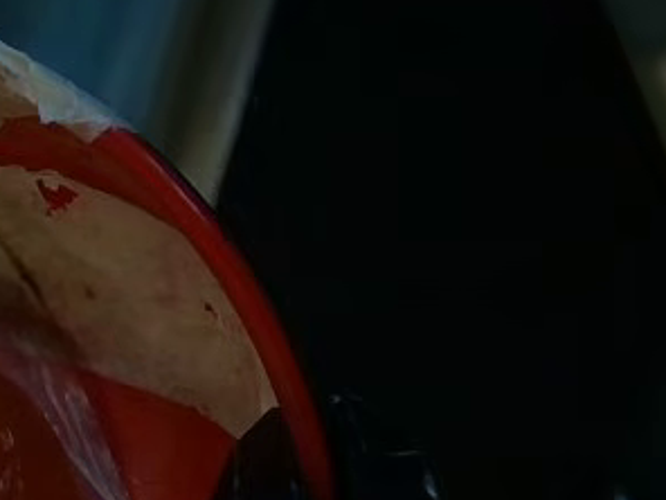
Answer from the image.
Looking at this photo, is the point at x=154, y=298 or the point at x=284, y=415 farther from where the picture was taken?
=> the point at x=154, y=298
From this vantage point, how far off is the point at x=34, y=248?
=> 13.1 cm
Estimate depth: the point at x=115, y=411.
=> 14.1 cm
